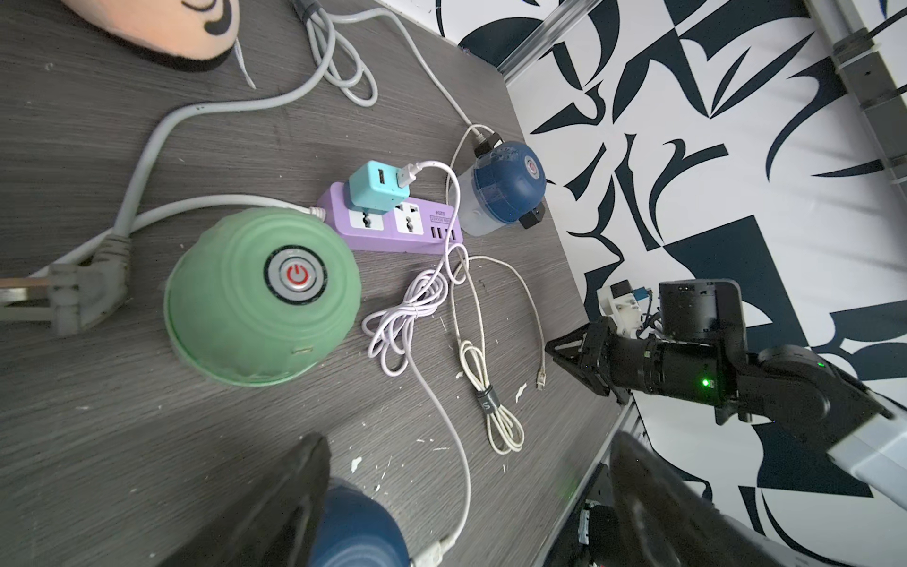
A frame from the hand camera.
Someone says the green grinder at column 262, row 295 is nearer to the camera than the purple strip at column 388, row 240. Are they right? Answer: yes
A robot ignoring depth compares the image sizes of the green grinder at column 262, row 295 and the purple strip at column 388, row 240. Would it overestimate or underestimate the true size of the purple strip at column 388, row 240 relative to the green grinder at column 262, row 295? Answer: underestimate
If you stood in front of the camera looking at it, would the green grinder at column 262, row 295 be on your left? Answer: no
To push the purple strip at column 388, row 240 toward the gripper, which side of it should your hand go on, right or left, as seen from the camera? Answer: left
